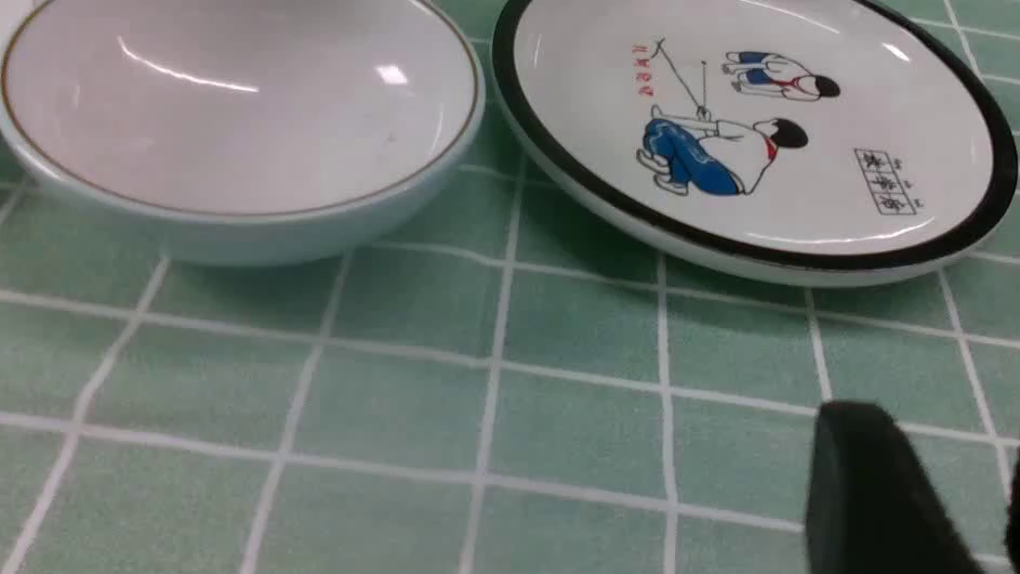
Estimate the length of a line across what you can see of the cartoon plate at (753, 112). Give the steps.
True span ~ 17.3 cm
Edge pixels: (493, 39), (1013, 197)
Apparent span = sqrt((1013 - 493)**2 + (197 - 39)**2) = 543 px
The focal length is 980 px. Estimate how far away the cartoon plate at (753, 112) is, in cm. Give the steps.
Depth = focal length * true span / apparent span = 980 * 17.3 / 543 = 31.2 cm
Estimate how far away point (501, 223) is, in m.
0.289
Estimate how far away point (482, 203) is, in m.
0.294
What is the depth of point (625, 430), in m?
0.245
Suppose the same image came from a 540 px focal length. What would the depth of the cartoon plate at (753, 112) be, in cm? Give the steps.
Depth = focal length * true span / apparent span = 540 * 17.3 / 543 = 17.2 cm
